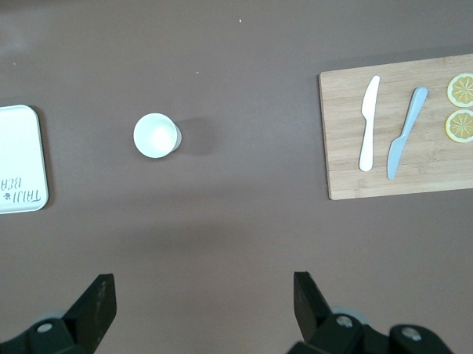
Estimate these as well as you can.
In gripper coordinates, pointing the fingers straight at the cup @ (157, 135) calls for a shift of 10.6 centimeters to the left and 7.3 centimeters up.
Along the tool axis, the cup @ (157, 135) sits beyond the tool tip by 39.1 centimeters.
